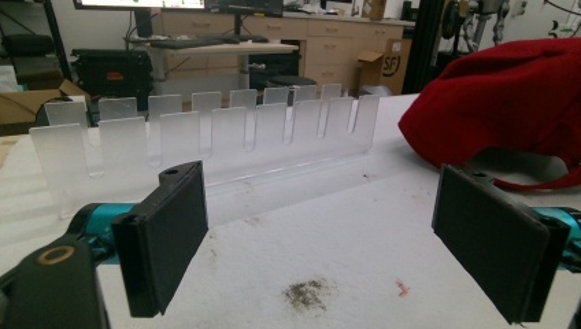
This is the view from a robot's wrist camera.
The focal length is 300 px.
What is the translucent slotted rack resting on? A white tabletop
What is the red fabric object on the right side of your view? A red cap
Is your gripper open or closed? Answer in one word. Open
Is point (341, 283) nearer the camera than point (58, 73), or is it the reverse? point (341, 283)
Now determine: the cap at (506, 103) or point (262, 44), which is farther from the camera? point (262, 44)
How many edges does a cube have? A cube has twelve edges.
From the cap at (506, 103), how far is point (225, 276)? around 11.1 in
